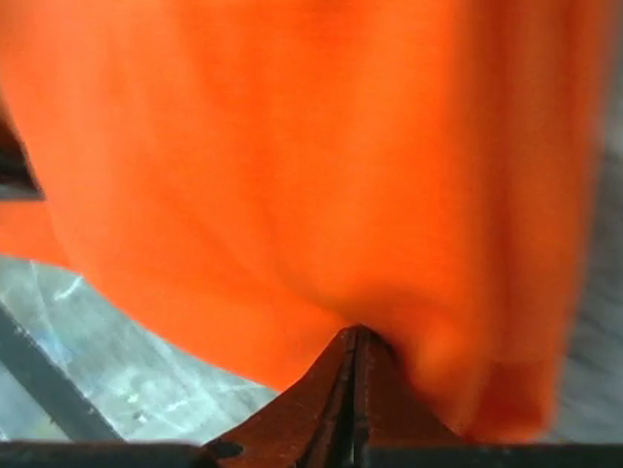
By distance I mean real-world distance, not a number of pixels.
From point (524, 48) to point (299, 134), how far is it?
0.161 ft

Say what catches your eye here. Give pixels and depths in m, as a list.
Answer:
- orange cloth (311, 111): 0.113 m

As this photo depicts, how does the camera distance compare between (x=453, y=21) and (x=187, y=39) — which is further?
(x=187, y=39)

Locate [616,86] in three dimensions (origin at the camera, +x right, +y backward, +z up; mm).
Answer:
(44, -81, 22)

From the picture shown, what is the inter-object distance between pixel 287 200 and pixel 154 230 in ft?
0.194

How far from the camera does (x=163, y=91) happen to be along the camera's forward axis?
0.139 metres

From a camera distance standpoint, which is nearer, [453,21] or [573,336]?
[453,21]

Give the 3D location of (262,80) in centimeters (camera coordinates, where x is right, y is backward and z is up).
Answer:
(-0.9, -11.8, 3.0)

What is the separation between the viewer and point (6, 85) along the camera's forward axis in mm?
189

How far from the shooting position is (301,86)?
11.2cm

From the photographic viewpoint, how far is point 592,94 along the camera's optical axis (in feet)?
0.269

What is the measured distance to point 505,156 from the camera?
9.1 cm

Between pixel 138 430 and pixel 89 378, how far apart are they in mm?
45

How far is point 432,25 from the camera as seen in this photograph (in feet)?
0.279

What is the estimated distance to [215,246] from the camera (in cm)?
15.8

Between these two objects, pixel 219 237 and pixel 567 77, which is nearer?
pixel 567 77

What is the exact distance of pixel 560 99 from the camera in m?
0.084

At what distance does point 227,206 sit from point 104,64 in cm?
4.6
